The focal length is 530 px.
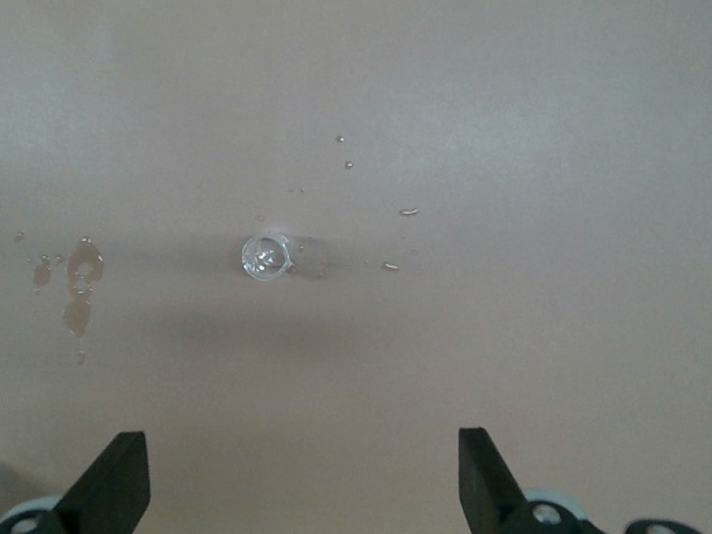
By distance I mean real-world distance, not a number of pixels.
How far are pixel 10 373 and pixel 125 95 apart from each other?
0.388 metres

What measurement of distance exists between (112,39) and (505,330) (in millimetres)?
576

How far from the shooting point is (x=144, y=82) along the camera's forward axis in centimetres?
60.6

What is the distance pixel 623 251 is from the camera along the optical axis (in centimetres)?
60.9

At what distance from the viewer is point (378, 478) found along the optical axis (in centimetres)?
66.6

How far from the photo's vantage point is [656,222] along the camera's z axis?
1.975 feet

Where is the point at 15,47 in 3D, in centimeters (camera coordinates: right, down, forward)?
(-40.8, -26.4, 60.7)

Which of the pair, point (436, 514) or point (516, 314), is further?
point (436, 514)

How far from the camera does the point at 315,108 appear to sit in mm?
602

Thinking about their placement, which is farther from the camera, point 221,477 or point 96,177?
point 221,477

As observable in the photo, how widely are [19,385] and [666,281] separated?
803mm

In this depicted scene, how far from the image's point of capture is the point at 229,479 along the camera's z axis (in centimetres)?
67.8

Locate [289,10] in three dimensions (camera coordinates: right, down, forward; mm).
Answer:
(-76, -292, 587)

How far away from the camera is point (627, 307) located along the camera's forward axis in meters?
0.618

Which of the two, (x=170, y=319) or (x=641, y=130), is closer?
(x=641, y=130)

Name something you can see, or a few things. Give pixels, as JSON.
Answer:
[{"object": "glass", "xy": [264, 256]}]

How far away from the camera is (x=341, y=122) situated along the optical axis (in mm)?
603

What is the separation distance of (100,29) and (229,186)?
0.785 ft
